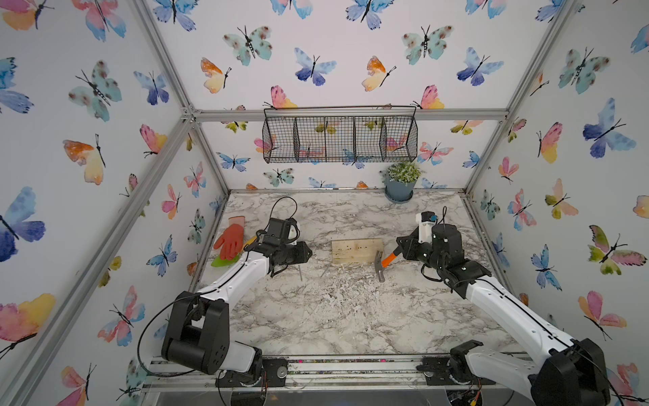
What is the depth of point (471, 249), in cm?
103.1
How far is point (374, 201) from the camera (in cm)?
119.4
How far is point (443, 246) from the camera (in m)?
0.622
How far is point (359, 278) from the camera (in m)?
0.948
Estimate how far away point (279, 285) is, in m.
0.932
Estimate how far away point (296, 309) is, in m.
0.877
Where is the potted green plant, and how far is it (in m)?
(402, 177), 1.091 m
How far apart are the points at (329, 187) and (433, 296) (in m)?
0.679
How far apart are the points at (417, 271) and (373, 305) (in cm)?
22.3
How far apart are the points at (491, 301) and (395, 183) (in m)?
0.669
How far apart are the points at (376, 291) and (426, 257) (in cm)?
29.4
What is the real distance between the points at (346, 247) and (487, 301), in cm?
54.1
